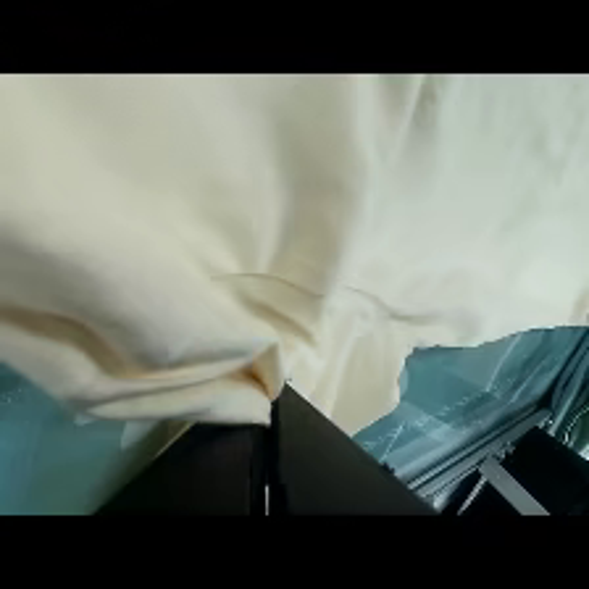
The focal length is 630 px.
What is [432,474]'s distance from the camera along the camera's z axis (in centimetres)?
49.4

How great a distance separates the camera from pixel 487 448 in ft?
1.924

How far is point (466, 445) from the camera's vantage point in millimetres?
522

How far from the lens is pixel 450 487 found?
1.858ft

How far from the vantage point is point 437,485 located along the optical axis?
0.522 m

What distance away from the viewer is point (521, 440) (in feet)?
2.161

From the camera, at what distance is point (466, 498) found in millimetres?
631

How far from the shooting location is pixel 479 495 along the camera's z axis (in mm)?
630

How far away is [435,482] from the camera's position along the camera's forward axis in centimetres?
51.0
